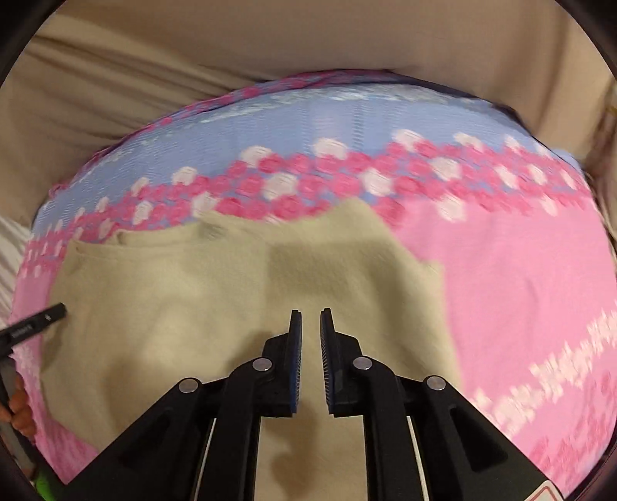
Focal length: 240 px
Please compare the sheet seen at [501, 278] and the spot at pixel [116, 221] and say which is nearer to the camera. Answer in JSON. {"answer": "sheet seen at [501, 278]"}
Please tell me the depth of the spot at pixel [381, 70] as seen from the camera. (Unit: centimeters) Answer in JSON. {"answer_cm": 30}
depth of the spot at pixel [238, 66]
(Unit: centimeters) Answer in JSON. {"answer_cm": 29}
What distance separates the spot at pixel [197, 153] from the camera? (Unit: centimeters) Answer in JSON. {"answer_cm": 29}
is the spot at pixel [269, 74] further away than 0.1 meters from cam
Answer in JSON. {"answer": true}
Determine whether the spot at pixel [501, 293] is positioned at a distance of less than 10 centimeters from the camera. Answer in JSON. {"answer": false}
